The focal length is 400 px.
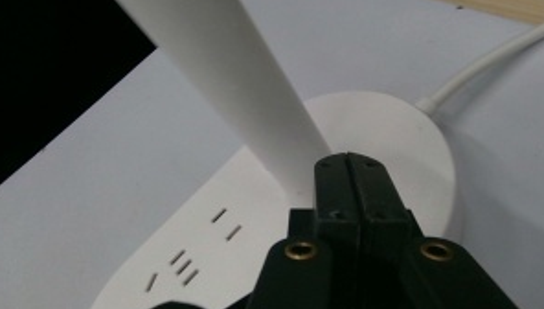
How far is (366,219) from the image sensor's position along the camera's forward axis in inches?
2.88

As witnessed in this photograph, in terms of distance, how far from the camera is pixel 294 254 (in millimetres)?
67

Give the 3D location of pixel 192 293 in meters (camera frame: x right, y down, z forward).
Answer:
(-0.031, 0.054, 0.158)

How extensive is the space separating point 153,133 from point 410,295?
0.248m

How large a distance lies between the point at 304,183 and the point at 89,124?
10.22 inches

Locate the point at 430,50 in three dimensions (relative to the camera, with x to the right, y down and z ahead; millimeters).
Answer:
(86, -56, 210)

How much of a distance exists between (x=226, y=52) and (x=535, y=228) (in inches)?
5.02

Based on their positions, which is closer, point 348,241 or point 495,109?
point 348,241

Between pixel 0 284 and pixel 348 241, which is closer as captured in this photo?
pixel 348 241

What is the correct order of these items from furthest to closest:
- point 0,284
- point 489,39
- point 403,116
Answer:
point 0,284 → point 489,39 → point 403,116

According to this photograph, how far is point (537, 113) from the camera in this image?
6.42 inches

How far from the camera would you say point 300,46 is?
0.865ft

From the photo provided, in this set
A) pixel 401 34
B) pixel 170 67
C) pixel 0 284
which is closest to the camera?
pixel 401 34

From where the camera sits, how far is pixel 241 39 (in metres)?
0.096

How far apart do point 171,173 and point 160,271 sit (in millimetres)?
89

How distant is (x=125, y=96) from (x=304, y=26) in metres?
0.155

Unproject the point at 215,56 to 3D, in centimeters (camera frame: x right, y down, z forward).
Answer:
(-1.3, -2.3, 9.5)

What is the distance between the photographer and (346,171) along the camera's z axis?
0.309ft

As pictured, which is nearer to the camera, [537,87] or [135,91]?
[537,87]

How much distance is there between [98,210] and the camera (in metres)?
0.265

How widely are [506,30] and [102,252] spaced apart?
0.254 m

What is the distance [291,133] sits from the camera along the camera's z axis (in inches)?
4.74

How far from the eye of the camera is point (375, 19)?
0.244m
